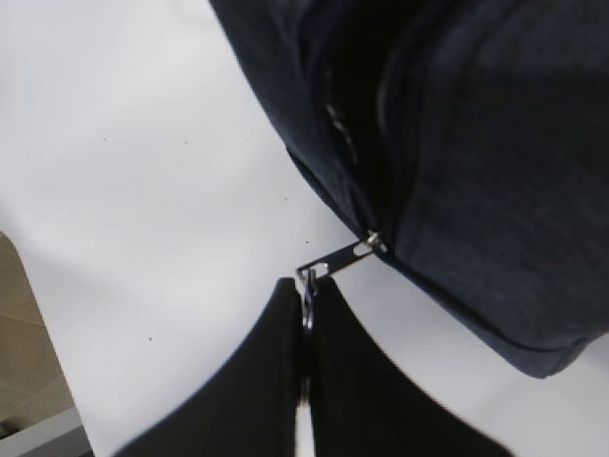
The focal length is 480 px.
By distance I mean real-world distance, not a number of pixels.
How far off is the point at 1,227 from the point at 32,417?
1192 millimetres

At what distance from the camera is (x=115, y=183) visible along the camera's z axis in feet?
0.887

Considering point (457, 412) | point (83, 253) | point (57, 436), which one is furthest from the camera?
point (57, 436)

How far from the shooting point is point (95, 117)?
288mm

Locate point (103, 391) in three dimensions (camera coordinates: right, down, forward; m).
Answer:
(-0.097, 0.079, 0.239)

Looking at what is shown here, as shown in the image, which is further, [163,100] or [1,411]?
[1,411]

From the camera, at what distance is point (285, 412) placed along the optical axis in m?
0.068

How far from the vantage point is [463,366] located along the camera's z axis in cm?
19.6

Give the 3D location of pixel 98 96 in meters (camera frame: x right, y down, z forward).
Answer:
(-0.125, -0.080, 0.292)

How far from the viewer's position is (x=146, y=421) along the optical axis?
22.9 cm

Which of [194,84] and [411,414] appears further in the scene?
[194,84]

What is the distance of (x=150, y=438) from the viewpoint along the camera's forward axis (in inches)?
2.42

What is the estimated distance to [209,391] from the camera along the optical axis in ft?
0.243

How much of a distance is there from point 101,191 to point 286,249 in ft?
0.384

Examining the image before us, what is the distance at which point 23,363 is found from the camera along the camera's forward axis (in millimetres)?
1295

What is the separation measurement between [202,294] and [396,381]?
17.3 centimetres

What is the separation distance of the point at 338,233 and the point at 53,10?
0.259m

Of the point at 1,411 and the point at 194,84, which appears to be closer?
the point at 194,84

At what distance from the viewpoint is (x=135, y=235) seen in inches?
10.13

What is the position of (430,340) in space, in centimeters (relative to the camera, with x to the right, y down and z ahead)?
(5.2, 4.6, 20.2)

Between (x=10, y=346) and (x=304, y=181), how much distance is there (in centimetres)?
138.1

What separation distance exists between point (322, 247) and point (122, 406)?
12.1cm

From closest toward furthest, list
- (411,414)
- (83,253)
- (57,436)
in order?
(411,414) → (83,253) → (57,436)
